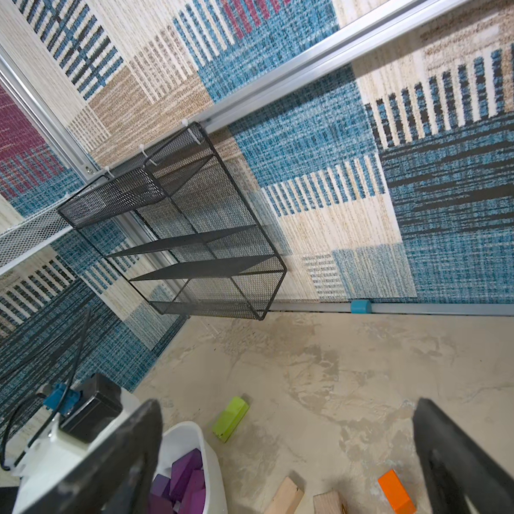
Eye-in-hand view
- Report the horizontal and vertical correction that brings the gripper in line with the purple brick at <189, 463>. Reply in plain English.
- Aiming the tool tip at the purple brick at <189, 463> without moving forward requires 148 mm left and 355 mm down.
- Project the fingertip-to-purple brick at <189, 463> vector onto the approach axis: how long is it? Reply in plain English.
- Measured along the approach axis, the fingertips are short of the purple brick at <189, 463> by 187 mm.
